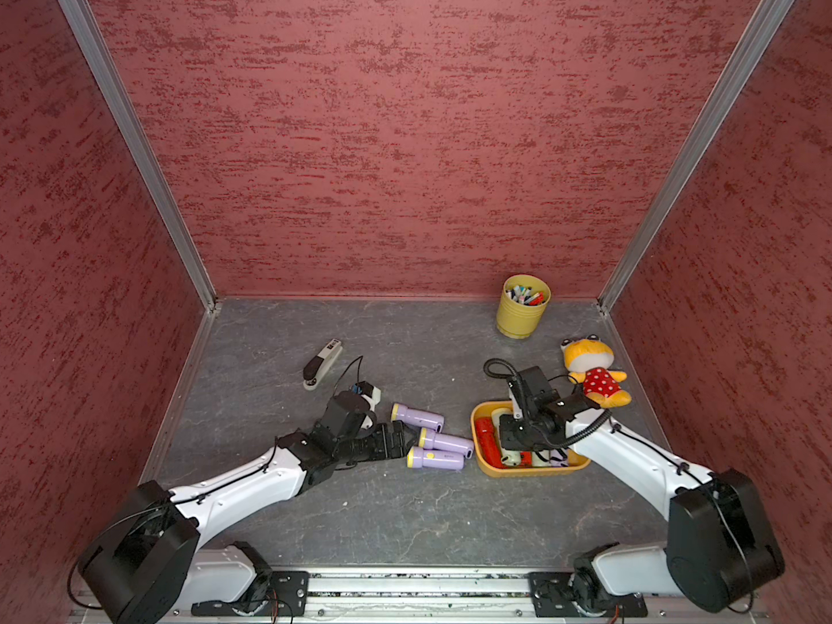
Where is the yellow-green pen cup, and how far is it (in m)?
(523, 301), 1.056 m
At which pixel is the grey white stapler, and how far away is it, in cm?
(330, 353), 105.9 cm
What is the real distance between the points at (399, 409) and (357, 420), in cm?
30.0
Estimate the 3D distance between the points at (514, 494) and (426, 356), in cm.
40.5
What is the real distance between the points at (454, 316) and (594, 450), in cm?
67.5
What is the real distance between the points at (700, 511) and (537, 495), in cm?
47.8
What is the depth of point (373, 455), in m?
0.751
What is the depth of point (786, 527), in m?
0.707
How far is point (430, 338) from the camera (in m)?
1.150
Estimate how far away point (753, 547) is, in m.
0.442
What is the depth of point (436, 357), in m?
1.107
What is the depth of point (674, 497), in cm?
44.6
